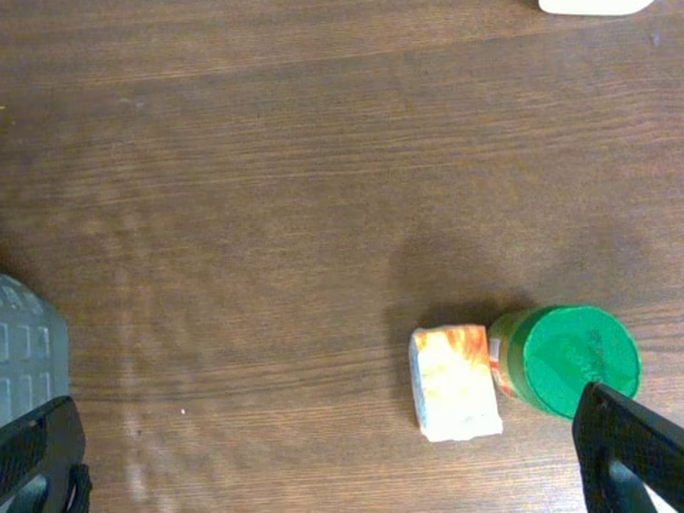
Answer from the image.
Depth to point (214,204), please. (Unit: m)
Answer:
0.377 m.
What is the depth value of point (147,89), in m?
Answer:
0.396 m or so.
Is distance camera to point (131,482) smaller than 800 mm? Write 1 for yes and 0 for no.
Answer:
1
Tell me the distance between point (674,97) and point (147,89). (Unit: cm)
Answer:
About 44.2 cm apart.
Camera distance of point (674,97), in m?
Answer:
The depth is 0.389 m.
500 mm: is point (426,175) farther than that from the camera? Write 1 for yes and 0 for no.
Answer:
0
